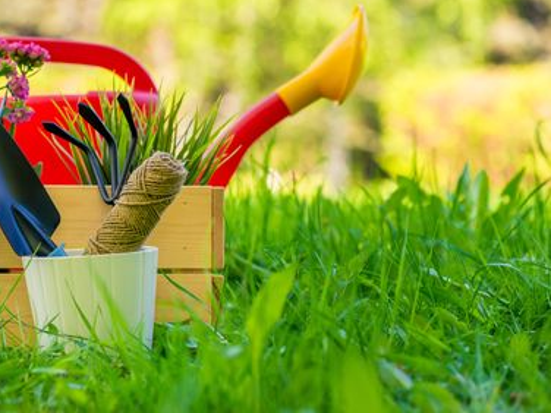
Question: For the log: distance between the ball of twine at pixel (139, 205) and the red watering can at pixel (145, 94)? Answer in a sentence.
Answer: They're about 0.33 m apart.

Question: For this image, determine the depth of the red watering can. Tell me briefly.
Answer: Depth: 1.56 m.

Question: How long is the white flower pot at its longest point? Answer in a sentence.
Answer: It measures roughly 0.12 m.

